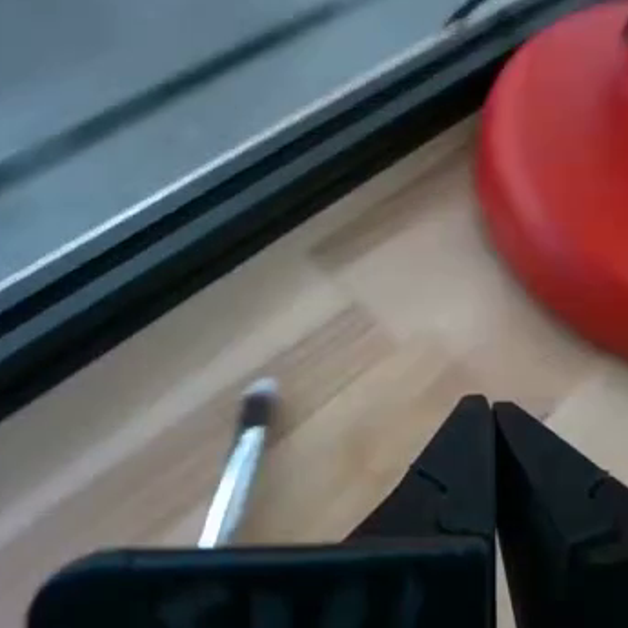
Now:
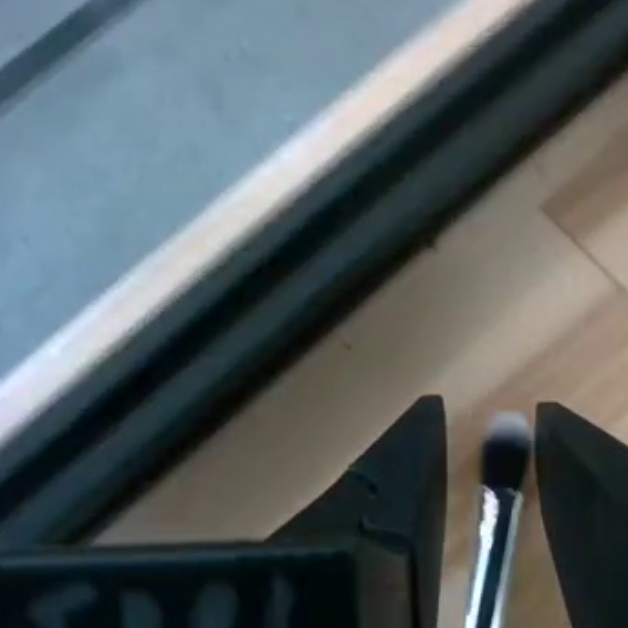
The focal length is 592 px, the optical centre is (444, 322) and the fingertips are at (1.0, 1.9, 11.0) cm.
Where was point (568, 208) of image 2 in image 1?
[326, 252]
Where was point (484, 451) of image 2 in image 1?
[245, 402]
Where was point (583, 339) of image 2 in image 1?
[324, 336]
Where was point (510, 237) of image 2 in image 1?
[281, 271]
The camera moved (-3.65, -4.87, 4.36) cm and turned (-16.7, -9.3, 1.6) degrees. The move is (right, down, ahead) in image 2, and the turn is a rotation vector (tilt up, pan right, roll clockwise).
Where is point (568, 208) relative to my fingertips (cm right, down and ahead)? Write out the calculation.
Same point in image 1: (326, 252)
Lens distortion: small
With the camera's turn undone = (326, 252) rotated by (16.7, 9.3, -1.6) degrees = (414, 71)
Shift in x = 414 - 568 = -154 px
Pixels from centre = 414 - 444 = -30 px
Depth = (focal length * move right - pixels from centre * move ahead) / shift = (592 * (-3.65) - (-30) * 4.36) / (-154) = (-2160.8 - (-130.8)) / (-154) = -2030 / (-154) = 13.2 cm
Right of the camera = (x - centre x) * depth / focal length = (568 - 444) * 13.2 / 592 = 2.8 cm
Down from the camera = (y - centre y) * depth / focal length = (208 - 322) * 13.2 / 592 = -2.5 cm
From the fingertips = (right, down, depth) - fingertips = (2.8, -2.5, 13.2) - (1.0, 1.9, 11.0) = (1.8, -4.4, 2.2) cm
Between the fingers? no
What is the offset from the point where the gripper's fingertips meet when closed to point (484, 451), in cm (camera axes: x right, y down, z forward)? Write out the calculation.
Same point in image 1: (245, 402)
Lens distortion: small
With the camera's turn undone = (245, 402) rotated by (16.7, 9.3, -1.6) degrees = (347, 232)
Shift in y = 232 - 451 = -219 px
Pixels from centre = 232 - 322 = -90 px
Depth = (focal length * move down - pixels from centre * move ahead) / shift = (592 * (-4.87) - (-90) * 4.36) / (-219) = (-2883.04 - (-392.4)) / (-219) = -2490.64 / (-219) = 11.4 cm
Right of the camera = (x - centre x) * depth / focal length = (484 - 444) * 11.4 / 592 = 0.8 cm
Down from the camera = (y - centre y) * depth / focal length = (451 - 322) * 11.4 / 592 = 2.5 cm
From the fingertips = (right, down, depth) - fingertips = (0.8, 2.5, 11.4) - (1.0, 1.9, 11.0) = (-0.2, 0.6, 0.4) cm
Between the fingers? yes
